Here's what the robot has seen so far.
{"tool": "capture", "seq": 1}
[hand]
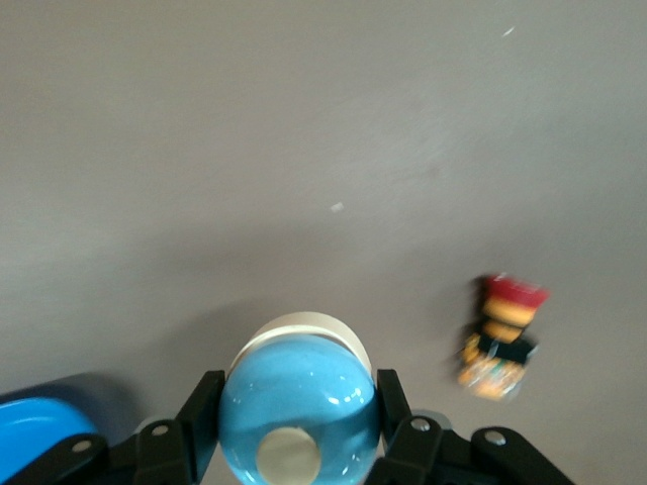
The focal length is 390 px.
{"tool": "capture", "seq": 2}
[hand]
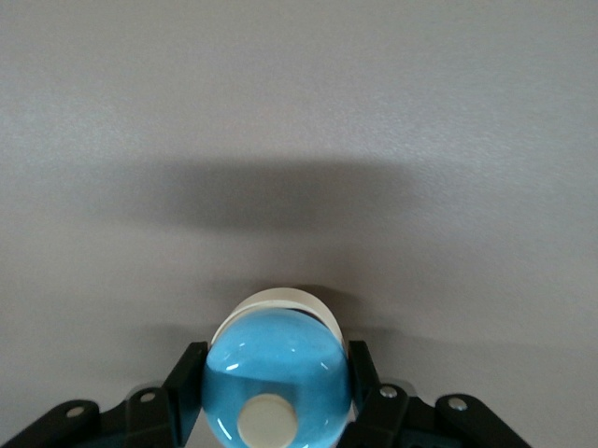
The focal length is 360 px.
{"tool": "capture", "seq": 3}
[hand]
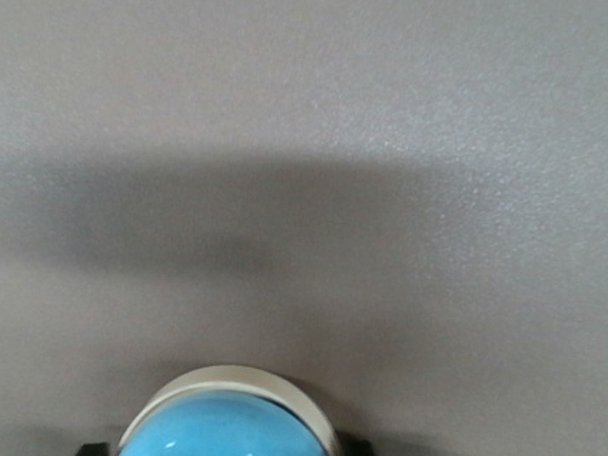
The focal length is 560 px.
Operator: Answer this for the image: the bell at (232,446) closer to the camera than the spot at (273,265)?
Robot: Yes
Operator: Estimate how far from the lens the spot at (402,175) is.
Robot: 144 millimeters
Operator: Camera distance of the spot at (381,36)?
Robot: 143 millimeters
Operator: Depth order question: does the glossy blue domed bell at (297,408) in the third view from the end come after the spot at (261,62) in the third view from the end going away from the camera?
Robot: No
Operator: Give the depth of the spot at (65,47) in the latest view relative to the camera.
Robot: 149 millimeters
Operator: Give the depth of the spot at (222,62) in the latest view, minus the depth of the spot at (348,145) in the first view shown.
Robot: -121 millimeters
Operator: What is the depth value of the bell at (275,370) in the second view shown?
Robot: 120 millimeters
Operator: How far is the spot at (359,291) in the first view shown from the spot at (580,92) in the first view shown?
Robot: 210 millimeters
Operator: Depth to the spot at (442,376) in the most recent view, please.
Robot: 146 millimeters
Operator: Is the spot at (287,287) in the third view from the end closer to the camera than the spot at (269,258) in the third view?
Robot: No
